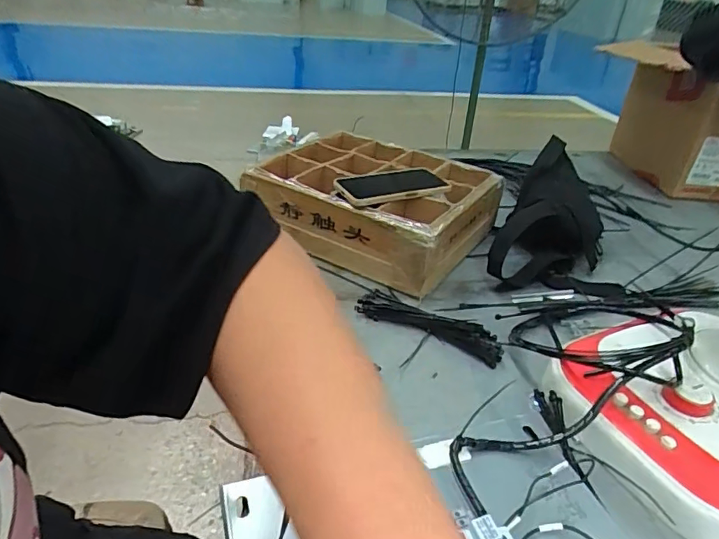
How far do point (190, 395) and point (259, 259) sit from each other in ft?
0.28

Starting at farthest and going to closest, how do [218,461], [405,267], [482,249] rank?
[218,461], [482,249], [405,267]

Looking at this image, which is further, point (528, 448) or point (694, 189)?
point (694, 189)

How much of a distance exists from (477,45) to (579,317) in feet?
6.18

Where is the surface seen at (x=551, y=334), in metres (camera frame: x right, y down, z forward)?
(0.244, 0.083, 0.637)

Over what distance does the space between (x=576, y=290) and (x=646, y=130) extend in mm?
663

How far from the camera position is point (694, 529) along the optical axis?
42.3 centimetres

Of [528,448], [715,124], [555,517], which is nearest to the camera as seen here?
[555,517]

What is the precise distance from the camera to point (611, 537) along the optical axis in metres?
0.41

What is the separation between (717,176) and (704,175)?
0.082 ft

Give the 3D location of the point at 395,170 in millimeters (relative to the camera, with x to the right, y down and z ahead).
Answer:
(59, -162, 823)

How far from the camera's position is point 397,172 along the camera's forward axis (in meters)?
0.81

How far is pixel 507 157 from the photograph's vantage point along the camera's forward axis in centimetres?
118.3

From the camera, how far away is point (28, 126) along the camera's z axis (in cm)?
19.5

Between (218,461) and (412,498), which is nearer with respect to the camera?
(412,498)

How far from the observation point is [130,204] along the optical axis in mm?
214

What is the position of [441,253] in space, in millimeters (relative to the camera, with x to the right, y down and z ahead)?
(114, -23, 696)

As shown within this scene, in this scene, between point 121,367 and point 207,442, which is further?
point 207,442

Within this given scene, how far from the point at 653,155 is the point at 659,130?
0.210ft

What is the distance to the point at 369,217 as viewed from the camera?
2.252 ft

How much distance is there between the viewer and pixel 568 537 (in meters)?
0.41

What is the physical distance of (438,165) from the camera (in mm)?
837

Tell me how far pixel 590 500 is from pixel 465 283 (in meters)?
0.35
